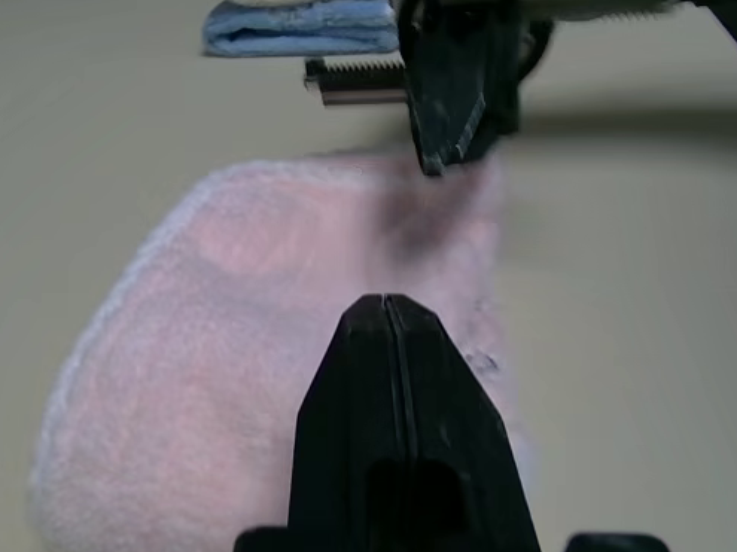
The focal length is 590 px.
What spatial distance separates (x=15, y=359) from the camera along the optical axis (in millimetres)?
243

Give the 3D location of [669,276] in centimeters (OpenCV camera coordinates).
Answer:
(12.9, 0.0, 25.9)

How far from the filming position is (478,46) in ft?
0.666

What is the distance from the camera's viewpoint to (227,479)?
0.152 metres

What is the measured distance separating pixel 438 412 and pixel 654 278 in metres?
0.210

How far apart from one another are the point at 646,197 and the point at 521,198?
61mm

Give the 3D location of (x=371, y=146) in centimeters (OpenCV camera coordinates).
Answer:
(0.2, -7.9, 35.7)

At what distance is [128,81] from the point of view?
46.9cm

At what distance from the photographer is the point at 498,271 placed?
0.268 metres

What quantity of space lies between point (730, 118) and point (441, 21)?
23.3 centimetres

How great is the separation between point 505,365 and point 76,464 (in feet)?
0.498

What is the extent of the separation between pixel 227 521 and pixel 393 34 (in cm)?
40.1

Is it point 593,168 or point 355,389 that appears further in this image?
point 593,168

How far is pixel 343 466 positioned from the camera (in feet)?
0.253

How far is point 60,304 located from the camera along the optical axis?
0.268 m

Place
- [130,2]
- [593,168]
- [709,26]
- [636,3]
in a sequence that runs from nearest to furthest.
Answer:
[636,3], [593,168], [709,26], [130,2]

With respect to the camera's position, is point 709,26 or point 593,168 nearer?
point 593,168

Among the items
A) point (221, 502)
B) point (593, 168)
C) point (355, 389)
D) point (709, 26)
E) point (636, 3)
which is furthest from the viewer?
point (709, 26)

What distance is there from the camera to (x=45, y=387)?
0.756 ft

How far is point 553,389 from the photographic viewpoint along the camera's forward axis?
0.721 feet

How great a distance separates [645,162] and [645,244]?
7.2 cm

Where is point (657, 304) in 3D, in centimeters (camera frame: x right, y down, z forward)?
(11.8, 1.1, 24.8)

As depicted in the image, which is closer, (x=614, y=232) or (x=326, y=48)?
(x=614, y=232)
